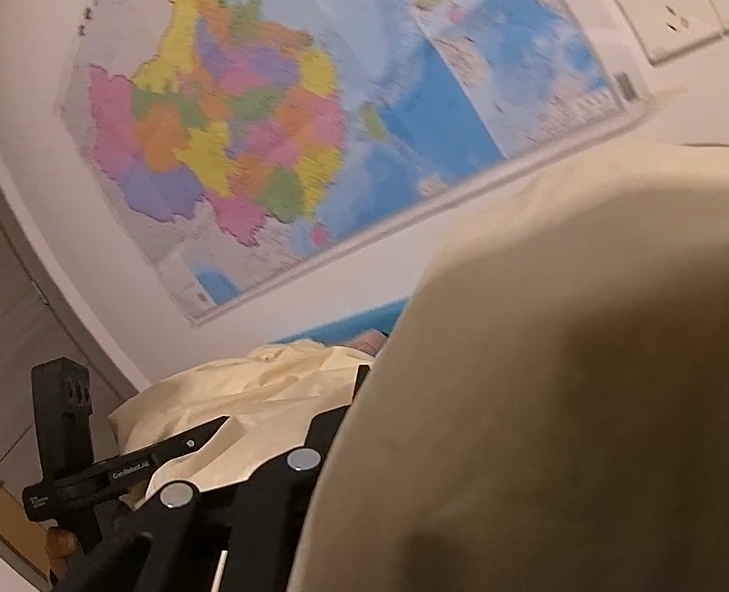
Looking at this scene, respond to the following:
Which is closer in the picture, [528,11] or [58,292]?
[528,11]

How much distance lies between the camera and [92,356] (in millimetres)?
1268

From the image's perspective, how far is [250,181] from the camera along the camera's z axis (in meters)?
0.549

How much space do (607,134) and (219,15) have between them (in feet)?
1.497

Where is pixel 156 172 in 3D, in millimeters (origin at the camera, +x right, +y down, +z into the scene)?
(-362, -207, 628)

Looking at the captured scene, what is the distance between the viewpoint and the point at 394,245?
517 millimetres

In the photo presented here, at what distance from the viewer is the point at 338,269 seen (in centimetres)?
58.3

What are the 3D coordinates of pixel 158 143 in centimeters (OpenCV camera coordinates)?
(-33.7, -24.0, 58.0)

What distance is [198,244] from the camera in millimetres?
696

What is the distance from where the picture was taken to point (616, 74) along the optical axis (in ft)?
0.914

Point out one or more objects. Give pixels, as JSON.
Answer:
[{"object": "cream garment", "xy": [625, 415]}]

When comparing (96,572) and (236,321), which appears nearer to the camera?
(96,572)

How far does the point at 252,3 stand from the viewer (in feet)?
1.226

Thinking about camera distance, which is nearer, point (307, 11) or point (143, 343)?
point (307, 11)

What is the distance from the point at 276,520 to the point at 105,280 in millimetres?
1204

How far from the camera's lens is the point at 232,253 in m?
0.667

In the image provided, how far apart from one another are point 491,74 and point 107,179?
747mm

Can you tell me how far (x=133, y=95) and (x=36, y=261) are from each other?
3.512 feet
